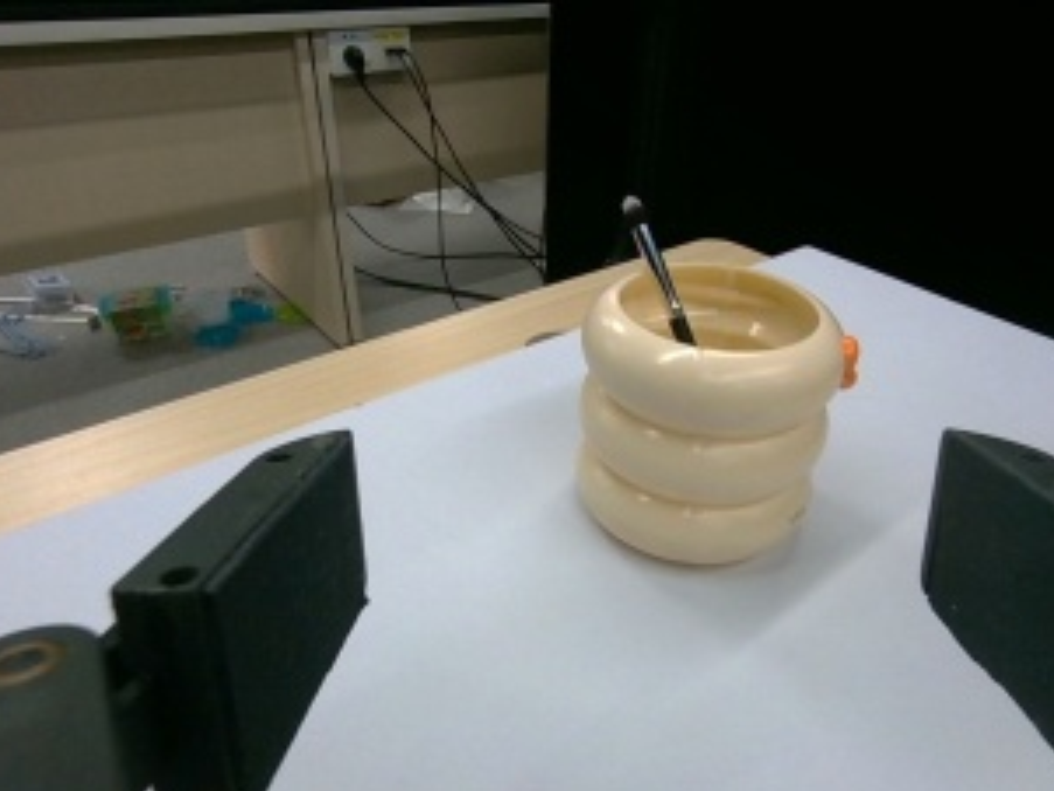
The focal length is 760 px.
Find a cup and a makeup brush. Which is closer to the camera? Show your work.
Cup: pixel (705, 411), depth ~ 26.2 cm
Makeup brush: pixel (674, 306), depth ~ 31.5 cm
Compare the depths: 26.2 < 31.5
Answer: cup
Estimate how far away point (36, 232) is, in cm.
131.7
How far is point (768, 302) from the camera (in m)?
0.318
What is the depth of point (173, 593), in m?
0.063
